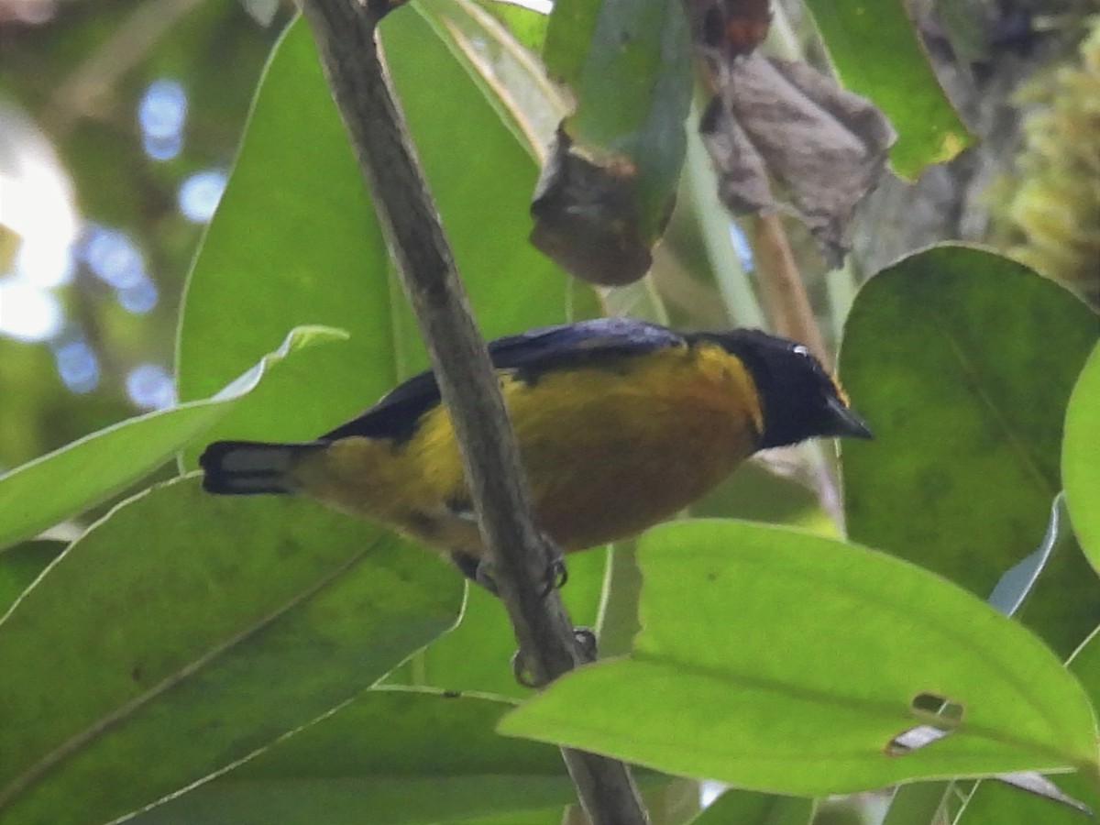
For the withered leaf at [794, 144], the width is 25 millimeters.
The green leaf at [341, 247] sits 353 millimeters from the camera.
